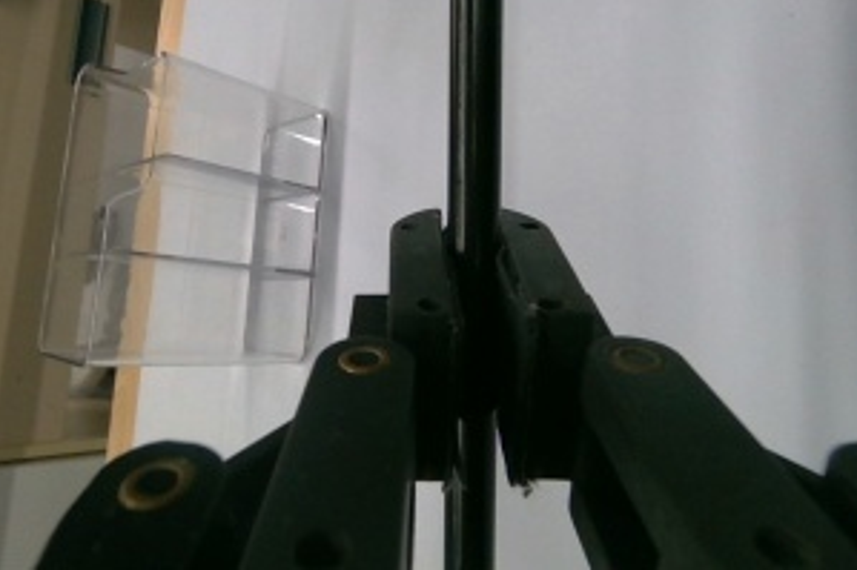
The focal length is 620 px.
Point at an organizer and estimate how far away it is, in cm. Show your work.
Position in the image: (187, 219)
Edges: (172, 363), (198, 66)
Apparent size = √((198 − 172)² + (363 − 66)²) = 298 px
Physical size ≈ 12.4 cm
Depth = focal length × physical size / apparent size = 620 × 12.4 / 298 = 25.8 cm
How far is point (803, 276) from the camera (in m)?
0.157
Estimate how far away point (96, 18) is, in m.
1.423
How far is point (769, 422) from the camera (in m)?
0.158
